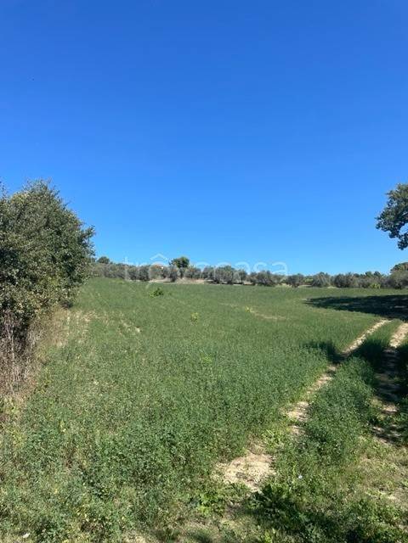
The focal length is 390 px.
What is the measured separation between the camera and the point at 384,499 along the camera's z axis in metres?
5.95

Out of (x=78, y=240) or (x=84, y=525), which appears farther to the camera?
(x=78, y=240)

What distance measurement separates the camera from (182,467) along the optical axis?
20.2 feet

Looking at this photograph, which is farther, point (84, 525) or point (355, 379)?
point (355, 379)

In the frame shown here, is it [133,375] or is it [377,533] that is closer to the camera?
[377,533]

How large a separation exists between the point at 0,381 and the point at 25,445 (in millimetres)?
3934

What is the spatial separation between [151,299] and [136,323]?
57.5 feet

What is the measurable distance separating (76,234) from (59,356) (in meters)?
11.2

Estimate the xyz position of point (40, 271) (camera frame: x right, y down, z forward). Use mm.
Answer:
(-5247, -14, 12555)

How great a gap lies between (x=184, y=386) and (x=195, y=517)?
4.86m

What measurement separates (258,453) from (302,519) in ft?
7.99

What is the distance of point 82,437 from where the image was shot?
6.68 m

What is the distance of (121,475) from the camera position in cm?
566

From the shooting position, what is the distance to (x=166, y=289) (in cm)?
6125

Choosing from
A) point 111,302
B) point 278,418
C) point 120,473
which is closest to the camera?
point 120,473

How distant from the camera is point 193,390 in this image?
31.6 feet

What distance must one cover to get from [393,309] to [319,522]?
128 ft

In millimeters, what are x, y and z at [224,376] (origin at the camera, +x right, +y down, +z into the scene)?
(591, 2981, 11117)

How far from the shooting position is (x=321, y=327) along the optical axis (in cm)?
2470

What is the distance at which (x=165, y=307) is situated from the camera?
110 feet

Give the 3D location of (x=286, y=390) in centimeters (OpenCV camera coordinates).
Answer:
(221, 322, 1055)

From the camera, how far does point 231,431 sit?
24.5ft

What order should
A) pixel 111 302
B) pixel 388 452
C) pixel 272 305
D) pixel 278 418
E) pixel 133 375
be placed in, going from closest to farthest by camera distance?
pixel 388 452 → pixel 278 418 → pixel 133 375 → pixel 111 302 → pixel 272 305
